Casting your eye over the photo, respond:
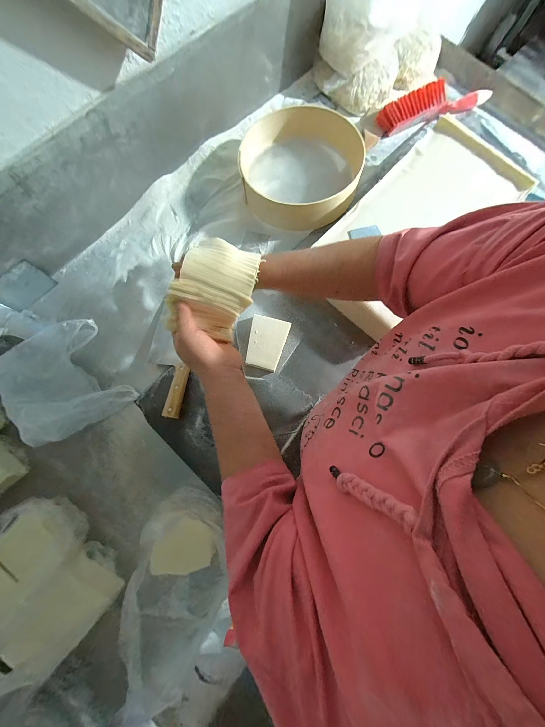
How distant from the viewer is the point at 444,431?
0.554 feet

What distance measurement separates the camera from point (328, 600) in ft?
0.51

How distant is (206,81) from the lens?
0.55m

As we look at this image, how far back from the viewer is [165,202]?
61.2 cm

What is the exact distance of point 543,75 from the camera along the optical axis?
1.12 metres

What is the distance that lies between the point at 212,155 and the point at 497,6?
1.77 metres

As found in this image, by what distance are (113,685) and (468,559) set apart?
737 millimetres

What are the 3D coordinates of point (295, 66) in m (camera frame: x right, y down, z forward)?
(0.064, -0.824, 0.677)

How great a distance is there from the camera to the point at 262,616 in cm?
19.6

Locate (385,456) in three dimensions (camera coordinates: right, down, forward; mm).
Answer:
(96, 79, 207)

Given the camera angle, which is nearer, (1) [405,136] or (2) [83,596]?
(2) [83,596]

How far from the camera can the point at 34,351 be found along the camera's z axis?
1.672 feet

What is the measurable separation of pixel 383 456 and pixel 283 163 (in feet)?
2.42

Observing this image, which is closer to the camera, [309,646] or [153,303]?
[309,646]

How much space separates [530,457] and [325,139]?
77.9 centimetres

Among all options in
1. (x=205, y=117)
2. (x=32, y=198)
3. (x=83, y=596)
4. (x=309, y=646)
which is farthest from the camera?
(x=205, y=117)

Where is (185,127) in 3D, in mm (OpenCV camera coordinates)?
(-204, -556, 575)

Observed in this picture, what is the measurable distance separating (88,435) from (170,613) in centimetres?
37.6

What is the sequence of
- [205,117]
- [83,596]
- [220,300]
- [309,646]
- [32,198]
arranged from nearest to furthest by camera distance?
[309,646], [220,300], [83,596], [32,198], [205,117]

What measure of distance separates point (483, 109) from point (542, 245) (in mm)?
858

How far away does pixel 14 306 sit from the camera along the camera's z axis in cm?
55.6

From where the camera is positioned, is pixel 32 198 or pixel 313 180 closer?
pixel 32 198

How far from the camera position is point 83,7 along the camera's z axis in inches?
12.86
